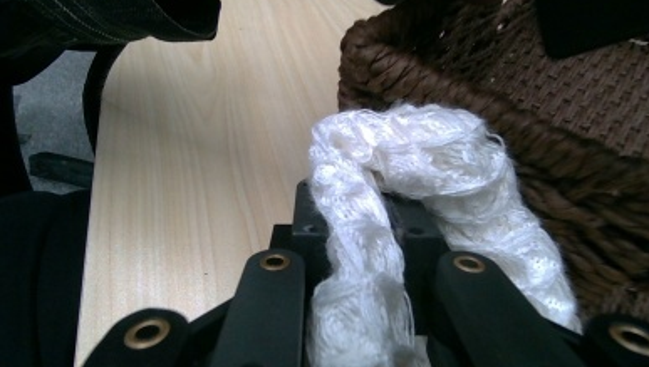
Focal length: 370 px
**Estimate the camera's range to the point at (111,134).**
Somewhere near 9.0 in.

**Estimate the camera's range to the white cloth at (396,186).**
Somewhere near 3.5 in.

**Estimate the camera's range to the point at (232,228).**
Somewhere near 7.7 in.

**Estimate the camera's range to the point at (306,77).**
Somewhere near 11.3 in.

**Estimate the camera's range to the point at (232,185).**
Somewhere near 8.4 in.

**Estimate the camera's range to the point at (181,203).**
Somewhere near 8.0 in.

